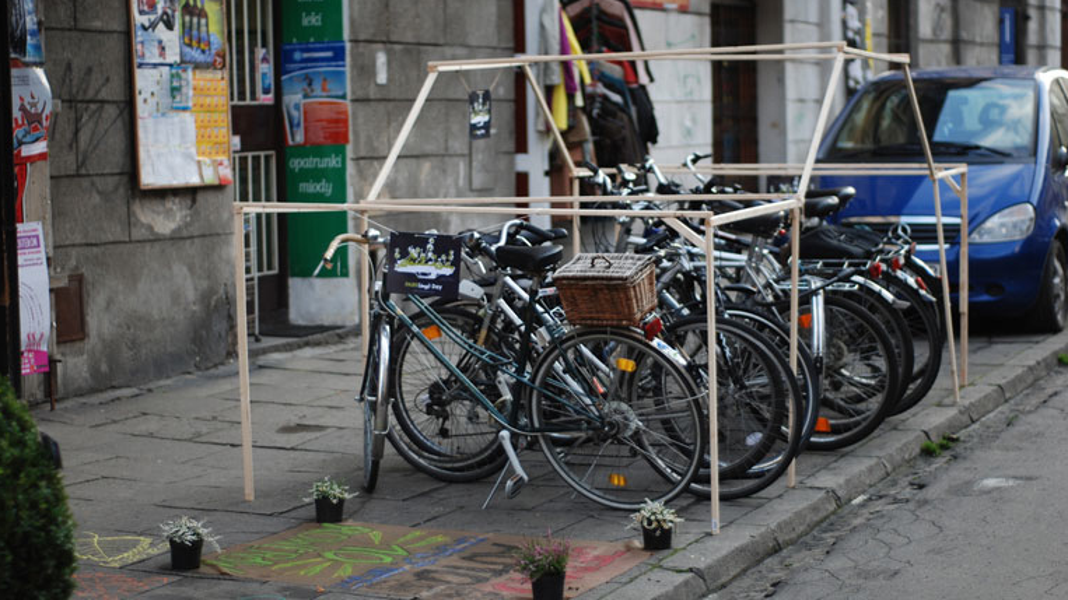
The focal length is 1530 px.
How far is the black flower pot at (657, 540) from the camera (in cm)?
571.9
